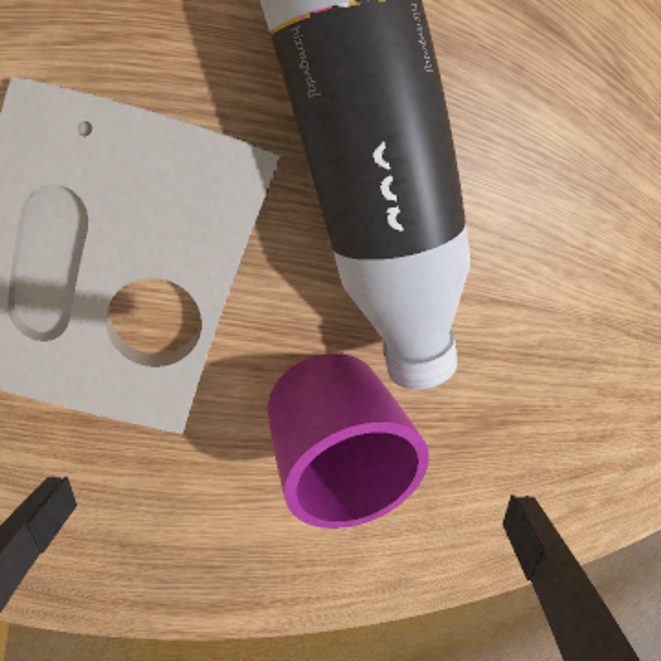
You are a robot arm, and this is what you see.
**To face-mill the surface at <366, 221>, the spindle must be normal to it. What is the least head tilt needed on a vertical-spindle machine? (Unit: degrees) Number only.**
42

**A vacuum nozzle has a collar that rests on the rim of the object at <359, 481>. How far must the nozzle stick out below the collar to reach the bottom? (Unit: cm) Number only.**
4.7

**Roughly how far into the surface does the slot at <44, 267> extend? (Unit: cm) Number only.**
0.7

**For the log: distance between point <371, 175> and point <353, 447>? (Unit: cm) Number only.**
13.8

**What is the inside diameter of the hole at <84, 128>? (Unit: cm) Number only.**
0.5

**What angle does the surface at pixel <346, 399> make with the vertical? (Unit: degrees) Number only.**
2

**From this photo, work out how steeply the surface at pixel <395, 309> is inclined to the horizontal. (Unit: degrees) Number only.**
40

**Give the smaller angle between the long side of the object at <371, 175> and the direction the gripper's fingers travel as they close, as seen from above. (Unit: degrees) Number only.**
74

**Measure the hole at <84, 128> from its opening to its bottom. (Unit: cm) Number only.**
0.4

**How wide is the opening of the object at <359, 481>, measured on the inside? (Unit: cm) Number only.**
5.1

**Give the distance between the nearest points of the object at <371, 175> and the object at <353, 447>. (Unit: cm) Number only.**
0.5

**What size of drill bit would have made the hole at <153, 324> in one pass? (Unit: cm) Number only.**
3.8

